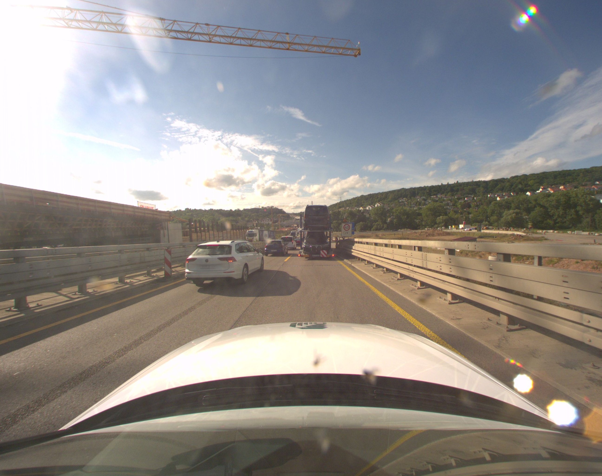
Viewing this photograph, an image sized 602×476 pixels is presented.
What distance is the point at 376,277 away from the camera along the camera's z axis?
314 inches

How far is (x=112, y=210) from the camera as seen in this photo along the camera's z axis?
26.1 m

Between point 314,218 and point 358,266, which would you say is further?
point 314,218

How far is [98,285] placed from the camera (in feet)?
24.0

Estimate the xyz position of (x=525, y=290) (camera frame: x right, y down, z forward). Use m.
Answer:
(2.96, 0.71, 3.02)

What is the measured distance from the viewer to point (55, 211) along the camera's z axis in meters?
21.0

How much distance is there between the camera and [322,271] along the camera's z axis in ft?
32.5

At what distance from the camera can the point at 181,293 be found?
6.33m

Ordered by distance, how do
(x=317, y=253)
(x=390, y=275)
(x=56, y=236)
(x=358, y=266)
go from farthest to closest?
(x=56, y=236), (x=317, y=253), (x=358, y=266), (x=390, y=275)

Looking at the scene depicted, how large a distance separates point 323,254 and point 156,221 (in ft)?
105

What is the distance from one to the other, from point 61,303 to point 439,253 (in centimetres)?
888

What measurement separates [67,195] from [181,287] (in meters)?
24.3

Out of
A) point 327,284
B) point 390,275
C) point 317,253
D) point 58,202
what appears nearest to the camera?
point 327,284

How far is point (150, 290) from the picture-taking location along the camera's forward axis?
22.3ft

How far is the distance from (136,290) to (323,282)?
5.82 m

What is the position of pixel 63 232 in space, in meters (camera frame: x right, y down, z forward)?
(-24.56, -0.39, 22.85)

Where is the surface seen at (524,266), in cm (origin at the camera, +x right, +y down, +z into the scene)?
(295, 39, 304)

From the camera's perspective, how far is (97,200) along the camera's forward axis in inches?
953

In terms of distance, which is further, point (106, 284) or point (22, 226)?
point (22, 226)

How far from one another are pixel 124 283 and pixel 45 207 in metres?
20.8

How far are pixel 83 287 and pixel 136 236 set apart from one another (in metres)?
35.0

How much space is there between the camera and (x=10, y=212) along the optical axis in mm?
18519
